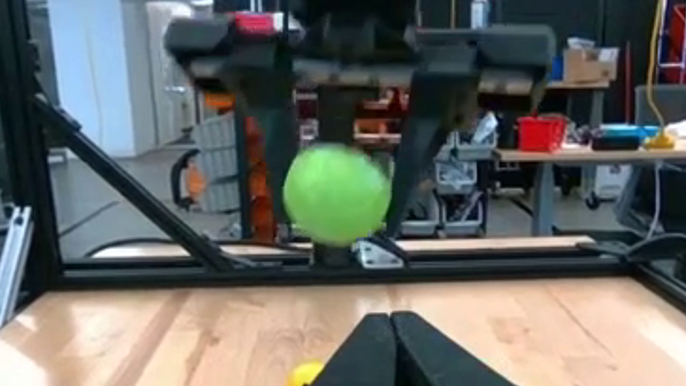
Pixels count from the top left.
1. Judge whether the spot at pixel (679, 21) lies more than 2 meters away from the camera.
yep
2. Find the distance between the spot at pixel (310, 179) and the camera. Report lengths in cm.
26.7 centimeters
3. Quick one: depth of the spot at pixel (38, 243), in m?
0.702 meters
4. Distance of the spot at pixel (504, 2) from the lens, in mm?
3772 millimeters
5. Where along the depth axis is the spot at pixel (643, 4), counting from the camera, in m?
3.734 meters
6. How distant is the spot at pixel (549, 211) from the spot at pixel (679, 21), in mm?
1959 millimeters
